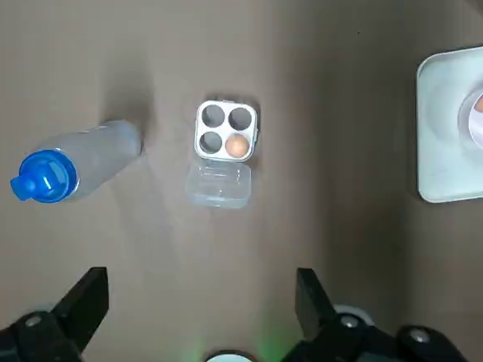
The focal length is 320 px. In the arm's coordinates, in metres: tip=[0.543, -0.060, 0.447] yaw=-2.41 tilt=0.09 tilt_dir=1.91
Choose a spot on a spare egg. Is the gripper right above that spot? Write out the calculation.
Spare egg: at (238, 144)
Where the gripper would land: (228, 148)
Error right in the image ≈ 0.016 m
Error up in the image ≈ 0.007 m
Image right, in the arm's axes = (cos(yaw), sin(yaw)) = (cos(-2.41), sin(-2.41)) = (-0.744, -0.668)
Image up, in the arm's axes = (-sin(yaw), cos(yaw)) = (0.668, -0.744)
Move = error right · image right + error up · image up = 0.016 · (-0.744, -0.668) + 0.007 · (0.668, -0.744) = (-0.007, -0.016) m
New position = tip + move = (0.543, -0.060) + (-0.007, -0.016) = (0.536, -0.076) m
Length of the move = √((-0.007)² + (-0.016)²) = 0.017 m
Lined up (within 0.02 m)? 0.017 < 0.02, so yes
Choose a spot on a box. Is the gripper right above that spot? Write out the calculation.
Box: at (226, 108)
Where the gripper would land: (228, 148)
Error right in the image ≈ -0.004 m
Error up in the image ≈ 0.068 m
Image right, in the arm's axes = (cos(yaw), sin(yaw)) = (cos(-2.41), sin(-2.41)) = (-0.744, -0.668)
Image up, in the arm's axes = (-sin(yaw), cos(yaw)) = (0.668, -0.744)
Move = error right · image right + error up · image up = -0.004 · (-0.744, -0.668) + 0.068 · (0.668, -0.744) = (0.048, -0.048) m
New position = tip + move = (0.543, -0.060) + (0.048, -0.048) = (0.591, -0.108) m
Length of the move = √(0.048² + (-0.048)²) = 0.068 m
Lined up (within 0.02 m)? 0.068 ≥ 0.02, so no
